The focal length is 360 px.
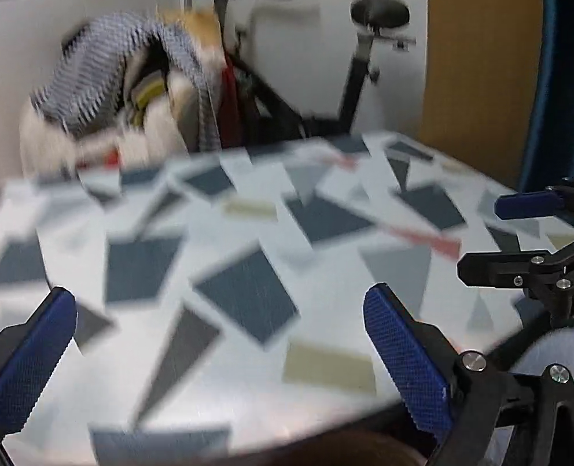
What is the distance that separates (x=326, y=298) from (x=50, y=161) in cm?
88.6

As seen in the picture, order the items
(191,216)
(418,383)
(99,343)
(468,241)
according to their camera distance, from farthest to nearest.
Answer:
(191,216)
(468,241)
(99,343)
(418,383)

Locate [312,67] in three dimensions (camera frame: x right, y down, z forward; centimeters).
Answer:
(13.2, -69.9, 141.5)

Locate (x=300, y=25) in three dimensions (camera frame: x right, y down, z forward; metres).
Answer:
(0.090, -0.870, 1.331)

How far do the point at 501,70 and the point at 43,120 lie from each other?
1.249 m

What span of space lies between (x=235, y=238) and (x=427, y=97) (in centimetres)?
61.9

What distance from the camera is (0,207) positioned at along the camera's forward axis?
508mm

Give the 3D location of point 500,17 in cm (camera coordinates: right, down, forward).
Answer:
(52.6, -45.6, 60.3)

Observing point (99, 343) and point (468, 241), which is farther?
point (468, 241)

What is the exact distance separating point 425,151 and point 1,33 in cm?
128.4

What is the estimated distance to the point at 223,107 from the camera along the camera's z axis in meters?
1.097

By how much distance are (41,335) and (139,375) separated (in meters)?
0.246

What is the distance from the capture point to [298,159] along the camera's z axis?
28.07 inches

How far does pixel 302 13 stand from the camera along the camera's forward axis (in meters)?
1.302

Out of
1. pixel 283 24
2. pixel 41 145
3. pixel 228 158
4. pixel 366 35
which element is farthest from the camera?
pixel 283 24

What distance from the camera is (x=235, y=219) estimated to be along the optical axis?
525 mm

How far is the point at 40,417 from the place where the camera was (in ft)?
0.764

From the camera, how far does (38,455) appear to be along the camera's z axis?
20.6cm

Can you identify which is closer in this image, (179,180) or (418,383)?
(418,383)

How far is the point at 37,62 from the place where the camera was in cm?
88.7

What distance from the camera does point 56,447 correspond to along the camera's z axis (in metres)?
0.216

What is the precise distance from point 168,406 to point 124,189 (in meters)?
0.447

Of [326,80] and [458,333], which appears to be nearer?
[458,333]
